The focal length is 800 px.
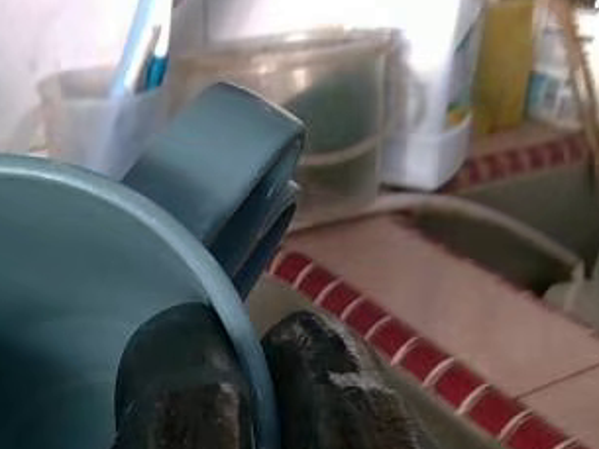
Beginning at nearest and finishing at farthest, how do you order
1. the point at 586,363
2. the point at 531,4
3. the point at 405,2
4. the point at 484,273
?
the point at 586,363 → the point at 484,273 → the point at 405,2 → the point at 531,4

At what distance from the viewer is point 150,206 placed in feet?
0.301

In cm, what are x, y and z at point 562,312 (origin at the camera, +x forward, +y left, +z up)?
(37.3, -11.7, -4.1)

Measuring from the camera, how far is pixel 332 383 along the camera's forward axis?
0.254ft

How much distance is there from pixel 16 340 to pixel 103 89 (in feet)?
0.971

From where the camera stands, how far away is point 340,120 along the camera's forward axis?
40.8cm

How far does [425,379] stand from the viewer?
0.330m

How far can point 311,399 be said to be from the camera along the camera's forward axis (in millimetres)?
76

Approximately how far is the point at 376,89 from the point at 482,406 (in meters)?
0.188

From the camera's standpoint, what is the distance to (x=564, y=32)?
58.8 centimetres

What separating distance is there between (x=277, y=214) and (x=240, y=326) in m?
0.055

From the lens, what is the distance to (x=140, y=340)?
87 millimetres

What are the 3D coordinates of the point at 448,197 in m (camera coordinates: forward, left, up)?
(0.493, -0.087, 0.016)

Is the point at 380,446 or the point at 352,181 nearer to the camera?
the point at 380,446

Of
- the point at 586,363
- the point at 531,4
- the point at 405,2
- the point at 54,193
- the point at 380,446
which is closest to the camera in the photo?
the point at 380,446

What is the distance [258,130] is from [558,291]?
1.684 feet

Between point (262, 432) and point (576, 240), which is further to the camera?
point (576, 240)

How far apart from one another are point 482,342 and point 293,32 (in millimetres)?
246

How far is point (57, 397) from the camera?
5.85 inches

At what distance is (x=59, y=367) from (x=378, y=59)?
1.061ft

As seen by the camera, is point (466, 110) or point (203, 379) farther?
point (466, 110)

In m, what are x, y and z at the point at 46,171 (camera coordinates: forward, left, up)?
(0.092, 0.030, 0.006)

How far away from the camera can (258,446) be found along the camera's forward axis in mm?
77
